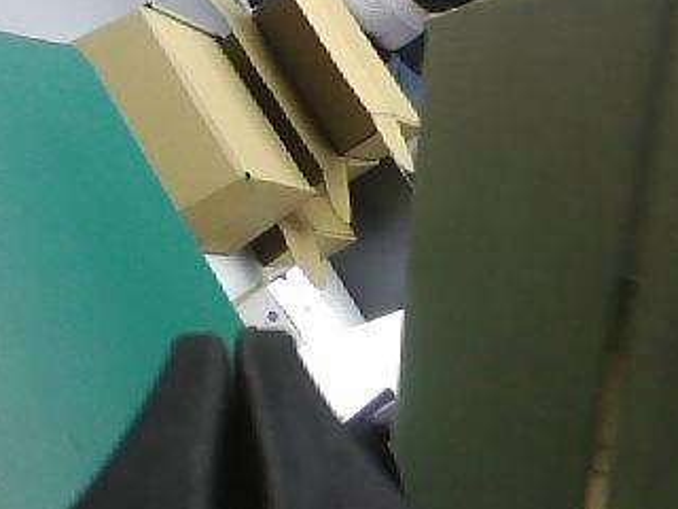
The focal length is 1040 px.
Operator: I'd like to know which is nearer the camera: pixel (255, 367) or pixel (365, 257).
Options: pixel (255, 367) | pixel (365, 257)
Robot: pixel (255, 367)
Operator: Can you estimate how far pixel (272, 507) is from pixel (261, 465)?
Robot: 7 mm
Operator: camera to pixel (306, 418) distance pls
Options: 97 mm | 46 mm | 22 mm | 11 mm
Robot: 97 mm
Operator: Give me the depth of pixel (229, 437).
Options: 64 mm | 101 mm | 41 mm | 26 mm
Robot: 101 mm
Operator: Give me the range from the camera to pixel (272, 507).
Options: 85 mm | 55 mm
Robot: 85 mm
Operator: What depth would a depth sensor at the camera report for pixel (261, 465)?
Options: 91 mm | 50 mm
Robot: 91 mm
